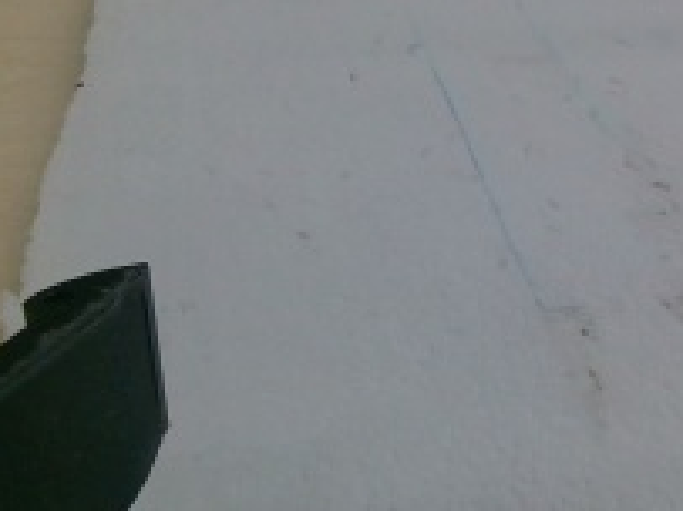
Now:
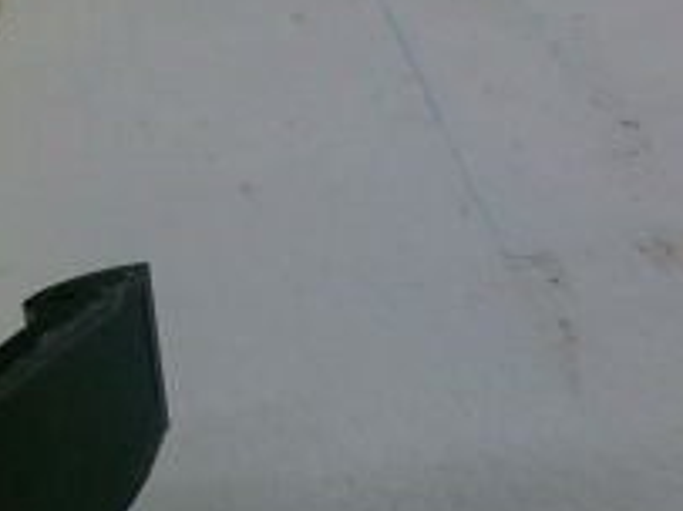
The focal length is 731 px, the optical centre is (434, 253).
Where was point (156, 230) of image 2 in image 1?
[221, 272]
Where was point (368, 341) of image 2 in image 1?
[411, 382]
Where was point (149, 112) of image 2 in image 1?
[217, 162]
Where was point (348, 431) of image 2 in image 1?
[391, 464]
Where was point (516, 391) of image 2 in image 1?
[546, 434]
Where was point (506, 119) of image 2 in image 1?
[543, 177]
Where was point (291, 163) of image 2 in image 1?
[344, 213]
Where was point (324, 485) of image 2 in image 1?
out of view
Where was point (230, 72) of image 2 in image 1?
[290, 126]
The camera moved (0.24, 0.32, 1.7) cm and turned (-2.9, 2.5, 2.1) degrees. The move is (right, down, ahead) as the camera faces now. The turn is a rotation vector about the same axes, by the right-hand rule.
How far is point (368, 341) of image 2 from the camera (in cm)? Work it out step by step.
Same point in image 1: (411, 382)
Lens distortion: small
Corrected for the turn = (411, 382) rotated by (2.9, -2.5, -2.1) degrees = (383, 346)
Disparity in x = 383 - 368 = 15 px
Pixels from centre = 383 - 434 = -51 px
Depth = (focal length · move right - pixels from centre · move ahead) / disparity = (731 · 0.24 - (-51) · 1.7) / 15 = (175.44 - (-86.7)) / 15 = 262.14 / 15 = 17.5 cm
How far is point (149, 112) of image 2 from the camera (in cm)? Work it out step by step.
Same point in image 1: (217, 162)
Lens distortion: small
Corrected for the turn = (217, 162) rotated by (2.9, -2.5, -2.1) degrees = (176, 131)
Disparity in x = 176 - 149 = 27 px
Pixels from centre = 176 - 434 = -258 px
Depth = (focal length · move right - pixels from centre · move ahead) / disparity = (731 · 0.24 - (-258) · 1.7) / 27 = (175.44 - (-438.6)) / 27 = 614.04 / 27 = 22.7 cm
